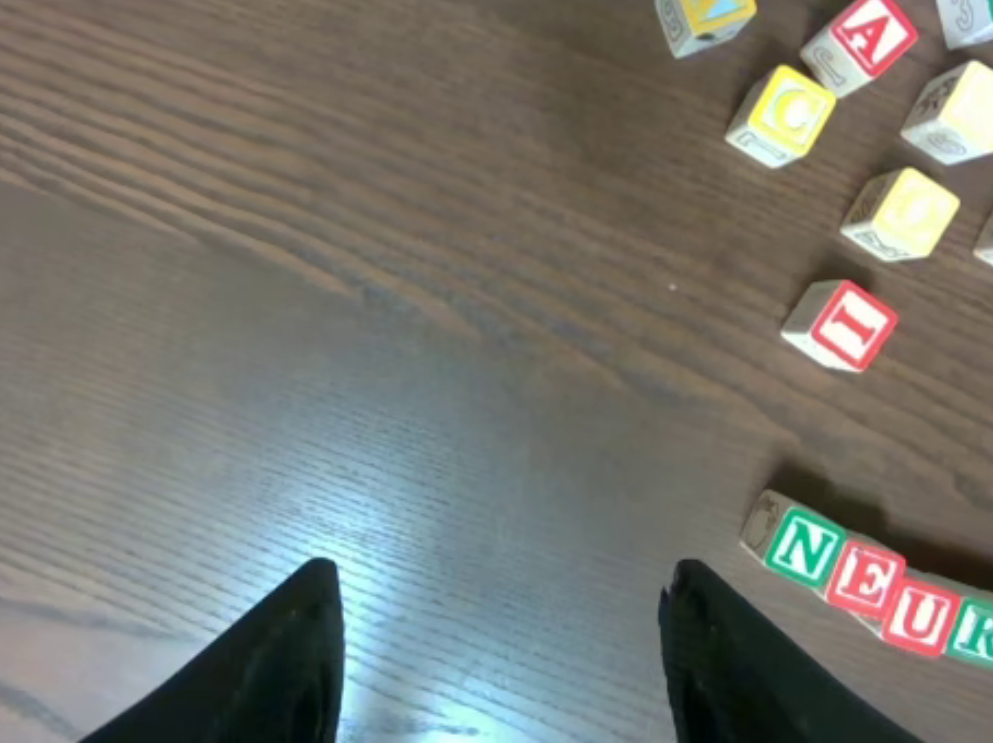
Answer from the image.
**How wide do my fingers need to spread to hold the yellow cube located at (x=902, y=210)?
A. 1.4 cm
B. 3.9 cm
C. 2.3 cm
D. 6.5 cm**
B

